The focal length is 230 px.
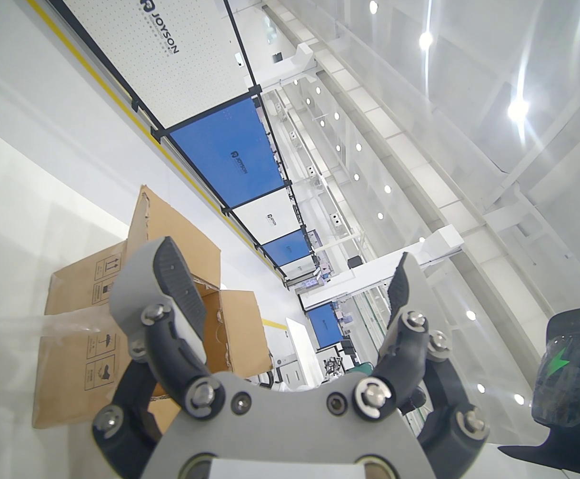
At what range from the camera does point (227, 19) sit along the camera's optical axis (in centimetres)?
176.3

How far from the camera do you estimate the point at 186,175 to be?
107.06 inches

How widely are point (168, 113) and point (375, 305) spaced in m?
7.003

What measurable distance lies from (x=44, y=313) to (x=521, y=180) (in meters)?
6.101

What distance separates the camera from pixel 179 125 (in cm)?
230.6

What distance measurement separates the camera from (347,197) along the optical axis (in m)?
7.866

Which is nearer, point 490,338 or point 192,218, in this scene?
point 192,218

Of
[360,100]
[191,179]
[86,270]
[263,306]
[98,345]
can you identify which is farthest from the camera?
[360,100]

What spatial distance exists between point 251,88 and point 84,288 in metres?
2.489

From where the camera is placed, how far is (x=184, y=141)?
2478 mm

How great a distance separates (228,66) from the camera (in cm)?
202.5

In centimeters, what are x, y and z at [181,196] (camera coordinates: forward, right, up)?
(242.3, -116.5, 46.7)

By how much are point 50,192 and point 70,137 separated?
1290 mm

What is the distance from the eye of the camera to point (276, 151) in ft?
9.821

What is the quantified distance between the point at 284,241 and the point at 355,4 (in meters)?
6.508

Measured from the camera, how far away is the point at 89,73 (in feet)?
5.270

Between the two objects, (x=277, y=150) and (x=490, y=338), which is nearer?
(x=277, y=150)

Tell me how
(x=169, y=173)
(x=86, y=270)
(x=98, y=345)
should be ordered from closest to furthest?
(x=98, y=345)
(x=86, y=270)
(x=169, y=173)

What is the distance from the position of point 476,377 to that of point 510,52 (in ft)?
22.391

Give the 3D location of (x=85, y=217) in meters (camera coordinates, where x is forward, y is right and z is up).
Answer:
(0.477, -0.451, 0.049)

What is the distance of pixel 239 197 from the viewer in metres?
3.436

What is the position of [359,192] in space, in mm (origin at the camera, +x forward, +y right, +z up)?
(7882, 2391, 1623)
